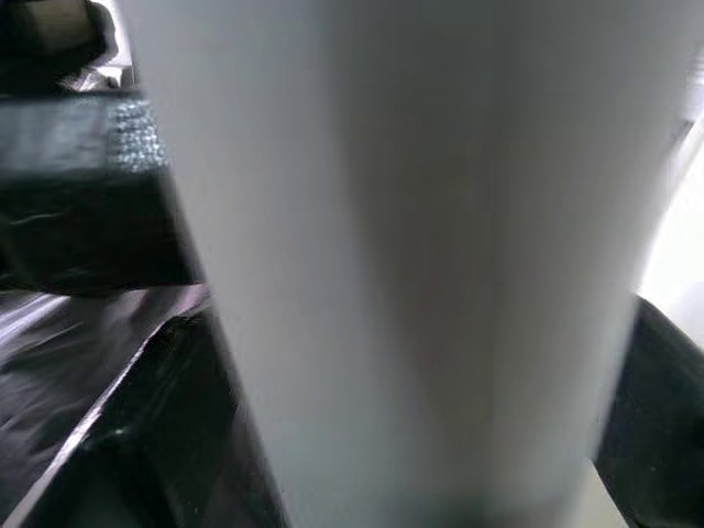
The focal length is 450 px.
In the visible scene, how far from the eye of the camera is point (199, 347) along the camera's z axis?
0.070 m

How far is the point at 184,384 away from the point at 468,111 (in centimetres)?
5.4

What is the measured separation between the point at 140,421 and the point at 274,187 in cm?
3.7

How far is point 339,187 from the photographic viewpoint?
0.043 meters

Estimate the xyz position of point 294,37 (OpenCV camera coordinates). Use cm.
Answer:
(-0.5, -1.9, 3.7)

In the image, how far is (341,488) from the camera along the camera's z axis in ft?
0.205

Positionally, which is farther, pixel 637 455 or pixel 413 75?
pixel 637 455

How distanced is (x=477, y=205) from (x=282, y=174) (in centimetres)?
2.0

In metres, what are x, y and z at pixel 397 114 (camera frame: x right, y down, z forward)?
(0.004, -0.013, 0.039)

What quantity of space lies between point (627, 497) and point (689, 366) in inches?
0.91

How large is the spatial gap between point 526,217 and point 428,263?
1.1 centimetres

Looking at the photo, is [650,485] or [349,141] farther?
[650,485]

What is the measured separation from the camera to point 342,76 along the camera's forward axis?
0.125ft

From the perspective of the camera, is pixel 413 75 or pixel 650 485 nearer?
pixel 413 75

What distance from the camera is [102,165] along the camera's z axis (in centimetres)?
6.2

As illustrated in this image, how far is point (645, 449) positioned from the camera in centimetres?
6.4

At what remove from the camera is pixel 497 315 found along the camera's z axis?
0.050 meters

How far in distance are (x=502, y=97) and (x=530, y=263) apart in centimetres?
1.8

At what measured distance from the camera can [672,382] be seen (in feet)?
0.199

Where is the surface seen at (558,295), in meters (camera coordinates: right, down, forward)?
(0.024, 0.004, 0.051)

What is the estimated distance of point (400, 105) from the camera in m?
0.039
